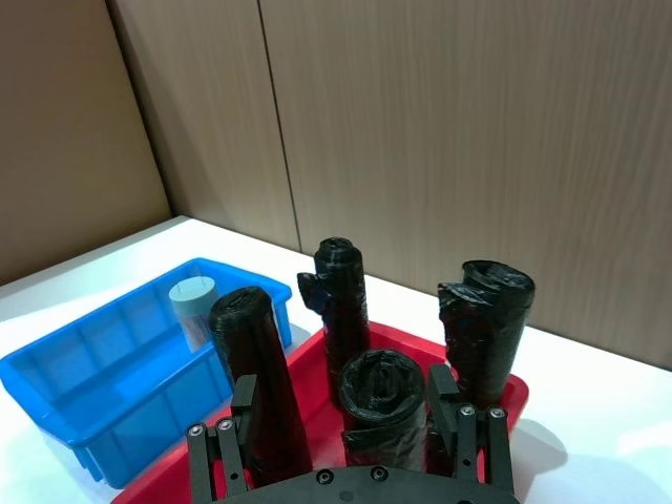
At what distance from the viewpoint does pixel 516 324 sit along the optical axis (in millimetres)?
249

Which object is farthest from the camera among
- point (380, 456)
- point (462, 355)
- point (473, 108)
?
point (473, 108)

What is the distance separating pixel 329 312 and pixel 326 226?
0.997 feet

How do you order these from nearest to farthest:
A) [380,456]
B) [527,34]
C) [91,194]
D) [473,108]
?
[380,456]
[527,34]
[473,108]
[91,194]

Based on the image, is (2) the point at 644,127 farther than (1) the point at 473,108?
No

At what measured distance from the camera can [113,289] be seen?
660 mm

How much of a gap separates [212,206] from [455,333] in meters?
0.656

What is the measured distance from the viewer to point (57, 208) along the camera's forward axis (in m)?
0.769

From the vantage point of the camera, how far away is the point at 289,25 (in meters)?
0.515

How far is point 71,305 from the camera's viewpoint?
632 millimetres

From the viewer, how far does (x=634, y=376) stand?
384 mm

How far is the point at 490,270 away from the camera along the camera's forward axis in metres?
0.272

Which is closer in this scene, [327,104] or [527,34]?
[527,34]

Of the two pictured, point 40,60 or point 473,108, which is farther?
point 40,60

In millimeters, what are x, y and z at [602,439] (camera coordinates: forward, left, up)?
(332, -217, -152)

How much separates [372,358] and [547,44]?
30.9cm

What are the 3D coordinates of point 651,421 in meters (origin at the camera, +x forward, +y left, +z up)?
(0.340, -0.263, -0.141)

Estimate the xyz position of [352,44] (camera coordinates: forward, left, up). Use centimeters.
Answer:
(46.7, -2.0, 23.6)

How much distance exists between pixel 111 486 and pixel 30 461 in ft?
0.341

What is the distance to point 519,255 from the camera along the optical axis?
43.8 centimetres

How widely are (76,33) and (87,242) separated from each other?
38.2 centimetres

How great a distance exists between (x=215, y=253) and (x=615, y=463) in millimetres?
616

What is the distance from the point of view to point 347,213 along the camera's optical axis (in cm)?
58.4
